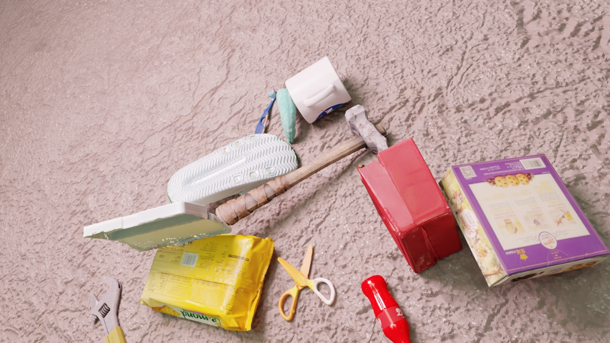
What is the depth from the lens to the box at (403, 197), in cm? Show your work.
Edges: (381, 151), (440, 258)
True size across the line of sight ≈ 16.7 cm
Size in pixels = sqrt((440 - 381)^2 + (258 - 151)^2) = 122 px
Focal length ≈ 440 px
Distance from the camera = focal length * true size / size in pixels = 440 * 16.7 / 122 = 60.2 cm
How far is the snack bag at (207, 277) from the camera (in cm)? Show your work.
Edges: (153, 258), (262, 287)
True size across the line of sight ≈ 19.4 cm
Size in pixels = sqrt((262 - 153)^2 + (287 - 258)^2) = 113 px
Distance from the camera = focal length * true size / size in pixels = 440 * 19.4 / 113 = 75.5 cm
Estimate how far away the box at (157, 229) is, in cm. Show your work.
Edges: (84, 237), (206, 206)
True size across the line of sight ≈ 20.2 cm
Size in pixels = sqrt((206 - 84)^2 + (237 - 206)^2) = 126 px
Distance from the camera = focal length * true size / size in pixels = 440 * 20.2 / 126 = 70.5 cm
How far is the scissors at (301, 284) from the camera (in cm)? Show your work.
Edges: (308, 246), (332, 304)
True size across the line of sight ≈ 10.0 cm
Size in pixels = sqrt((332 - 308)^2 + (304 - 246)^2) = 63 px
Distance from the camera = focal length * true size / size in pixels = 440 * 10.0 / 63 = 69.8 cm
